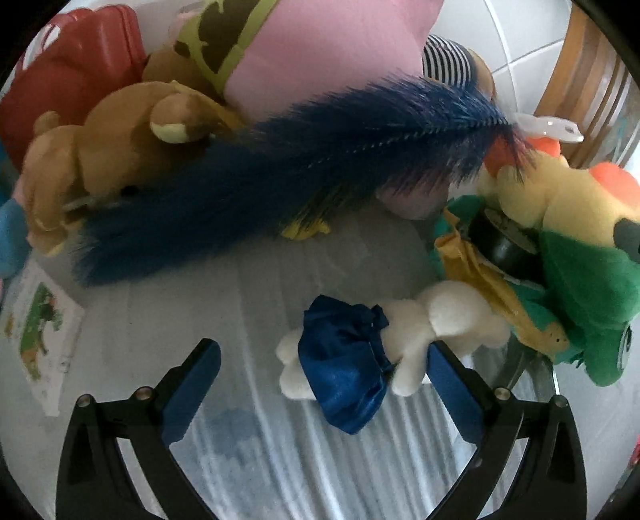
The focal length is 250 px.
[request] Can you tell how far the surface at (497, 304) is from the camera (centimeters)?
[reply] It's roughly 11.1cm from the lens.
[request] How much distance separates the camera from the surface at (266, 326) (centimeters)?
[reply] It's 12.9cm away.
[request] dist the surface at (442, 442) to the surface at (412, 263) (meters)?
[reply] That's roughly 0.114m.
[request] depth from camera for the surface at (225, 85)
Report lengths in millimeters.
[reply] Depth: 109mm.
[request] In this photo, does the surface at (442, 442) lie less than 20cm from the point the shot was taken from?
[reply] yes
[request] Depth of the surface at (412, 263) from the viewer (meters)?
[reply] Somewhere near 0.151m.
